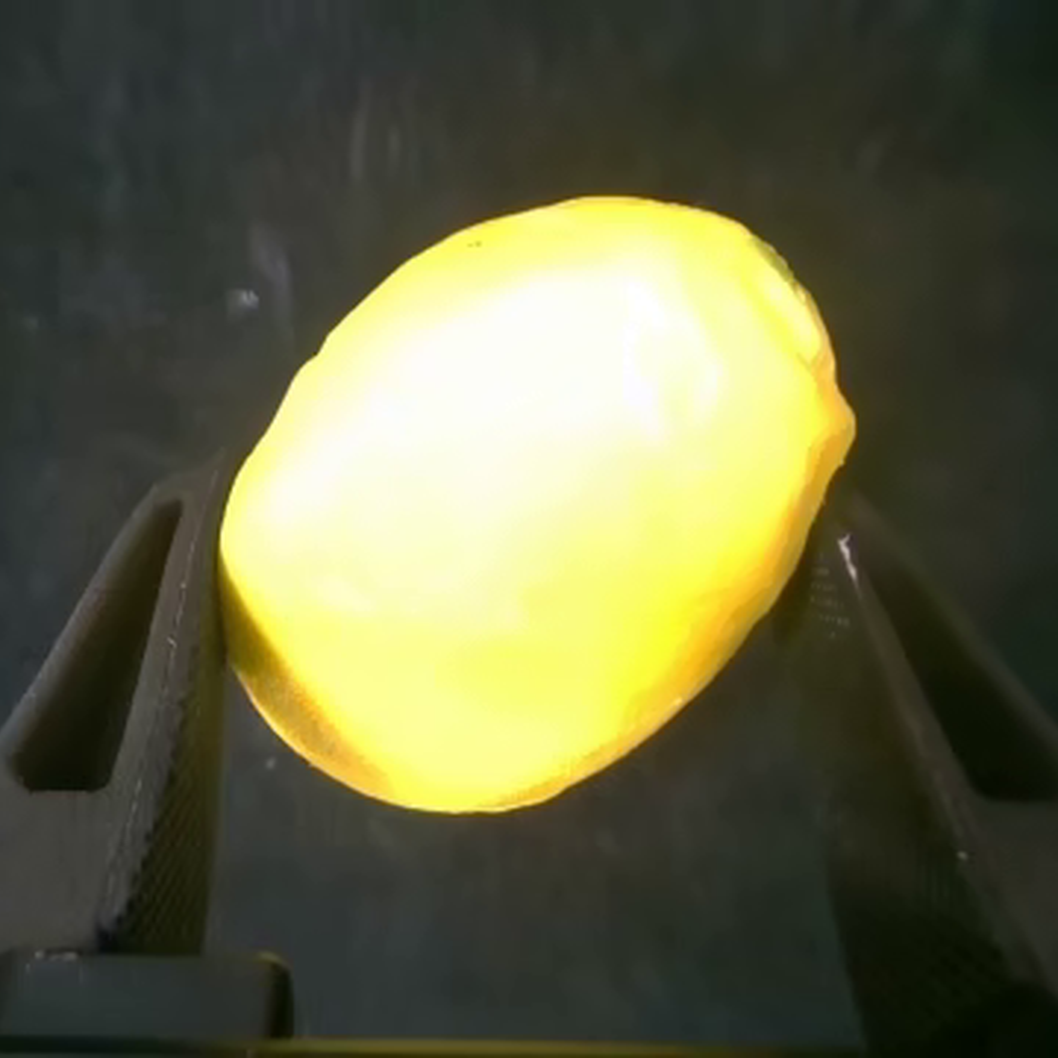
Q: will need to grip the large yellow lemon near column 524, row 504, how wide is it
(Unit: cm) A rough figure will do.
A: 8
Q: Estimate how far from the lens the large yellow lemon near column 524, row 504 is. (Unit: cm) A rough figure will do.
A: 10
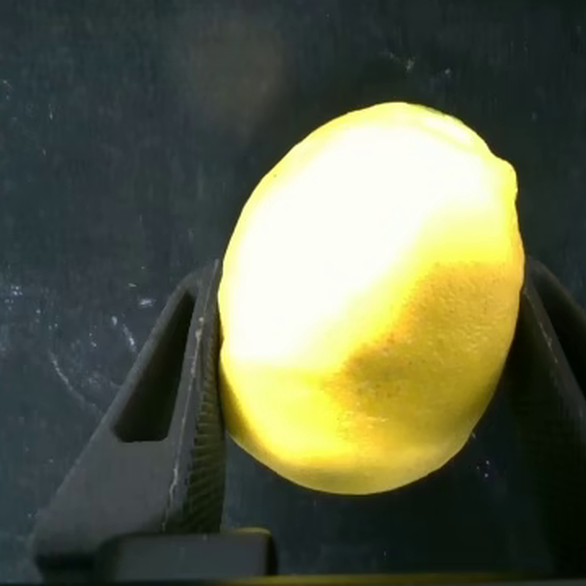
Q: will need to grip the lemon near column 373, row 266, how wide is it
(Unit: cm) A rough figure will do.
A: 5
Q: Estimate how far from the lens the lemon near column 373, row 266 is. (Unit: cm) A rough figure will do.
A: 8
